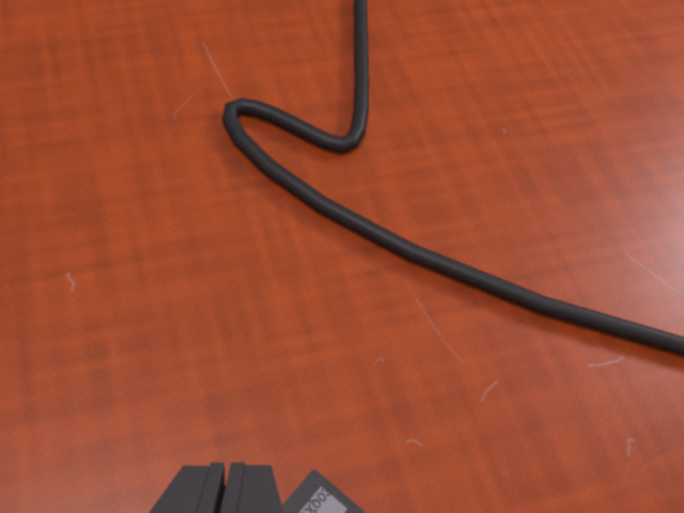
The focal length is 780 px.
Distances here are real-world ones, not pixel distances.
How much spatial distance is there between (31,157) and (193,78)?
5.6 cm

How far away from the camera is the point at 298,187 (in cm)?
21.9

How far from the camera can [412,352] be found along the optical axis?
20.1cm

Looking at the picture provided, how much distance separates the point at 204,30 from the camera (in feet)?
0.838

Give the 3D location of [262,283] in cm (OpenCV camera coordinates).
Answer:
(-2.1, 0.7, 20.6)

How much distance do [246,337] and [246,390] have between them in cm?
1.5

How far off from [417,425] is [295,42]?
135 millimetres

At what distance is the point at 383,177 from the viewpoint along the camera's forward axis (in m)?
0.231

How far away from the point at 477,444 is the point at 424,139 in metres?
0.097

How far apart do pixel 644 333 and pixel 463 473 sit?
0.209 ft

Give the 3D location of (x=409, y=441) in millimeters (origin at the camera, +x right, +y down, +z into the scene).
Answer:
(16, 45, 188)

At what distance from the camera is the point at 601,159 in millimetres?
247

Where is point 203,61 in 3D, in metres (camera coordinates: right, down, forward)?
(-0.044, -0.062, 0.248)

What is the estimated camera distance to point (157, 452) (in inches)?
7.01

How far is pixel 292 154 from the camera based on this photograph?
9.12 inches

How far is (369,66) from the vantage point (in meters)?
0.256

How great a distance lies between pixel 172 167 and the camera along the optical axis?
22.3 cm

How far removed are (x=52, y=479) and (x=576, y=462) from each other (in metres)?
0.123
